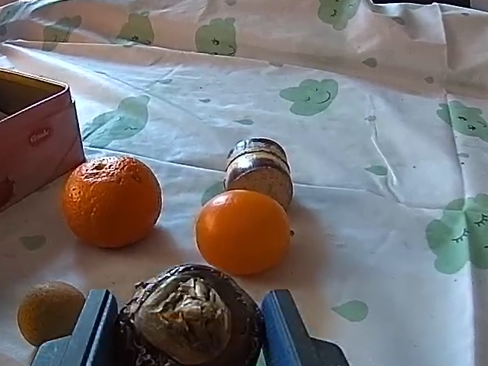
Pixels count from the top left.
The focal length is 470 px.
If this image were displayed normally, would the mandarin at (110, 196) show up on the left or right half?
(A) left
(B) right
A
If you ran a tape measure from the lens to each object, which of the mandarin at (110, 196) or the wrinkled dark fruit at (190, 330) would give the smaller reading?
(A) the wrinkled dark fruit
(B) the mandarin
A
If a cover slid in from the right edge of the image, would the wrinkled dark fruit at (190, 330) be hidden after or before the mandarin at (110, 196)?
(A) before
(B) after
A
